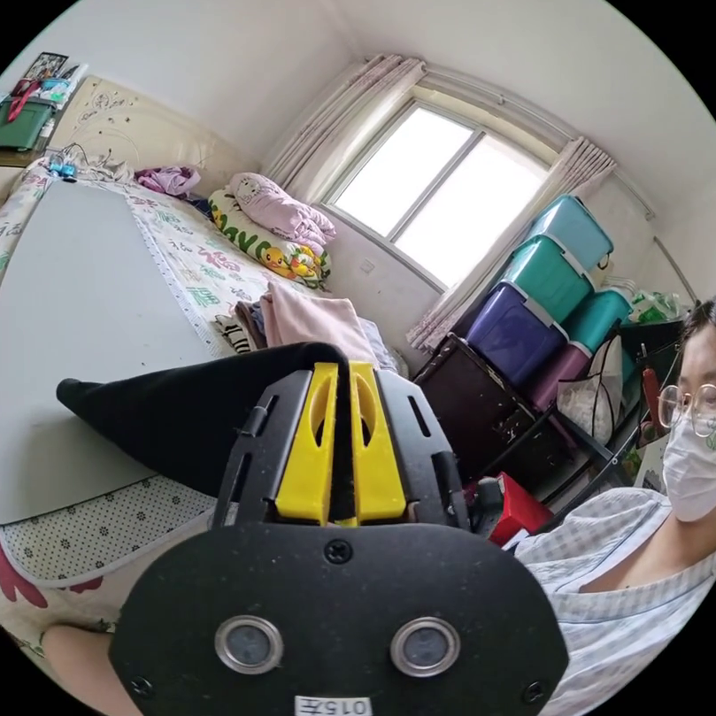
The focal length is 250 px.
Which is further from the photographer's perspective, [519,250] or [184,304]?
[519,250]

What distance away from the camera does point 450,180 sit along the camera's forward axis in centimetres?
185.6

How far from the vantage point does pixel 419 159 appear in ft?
6.33

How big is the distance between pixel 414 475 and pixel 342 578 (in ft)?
0.12

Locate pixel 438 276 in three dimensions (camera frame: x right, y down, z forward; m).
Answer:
(0.684, -0.683, 1.978)

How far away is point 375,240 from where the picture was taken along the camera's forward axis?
6.465ft

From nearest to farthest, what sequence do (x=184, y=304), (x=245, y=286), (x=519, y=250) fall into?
1. (x=184, y=304)
2. (x=245, y=286)
3. (x=519, y=250)

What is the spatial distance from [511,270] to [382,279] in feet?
3.24

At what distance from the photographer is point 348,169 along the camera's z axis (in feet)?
6.95

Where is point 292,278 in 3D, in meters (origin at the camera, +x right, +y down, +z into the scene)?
(-0.458, -0.561, 1.658)

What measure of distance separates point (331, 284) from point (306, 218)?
0.69 metres

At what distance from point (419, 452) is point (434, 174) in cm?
262.0

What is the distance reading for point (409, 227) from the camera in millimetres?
2039

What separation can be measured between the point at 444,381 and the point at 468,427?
27.5cm

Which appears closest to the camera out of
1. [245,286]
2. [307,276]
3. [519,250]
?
[245,286]

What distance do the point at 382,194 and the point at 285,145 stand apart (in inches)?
46.19

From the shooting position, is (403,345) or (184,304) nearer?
(184,304)

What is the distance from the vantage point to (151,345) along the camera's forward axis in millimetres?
406

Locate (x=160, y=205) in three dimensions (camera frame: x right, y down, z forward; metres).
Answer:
(-1.249, -0.979, 1.091)

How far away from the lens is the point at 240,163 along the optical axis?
6.462 ft

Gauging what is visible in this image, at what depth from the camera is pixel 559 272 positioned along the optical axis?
3.199ft

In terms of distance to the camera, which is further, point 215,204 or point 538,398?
point 215,204

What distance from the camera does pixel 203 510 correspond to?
255 mm
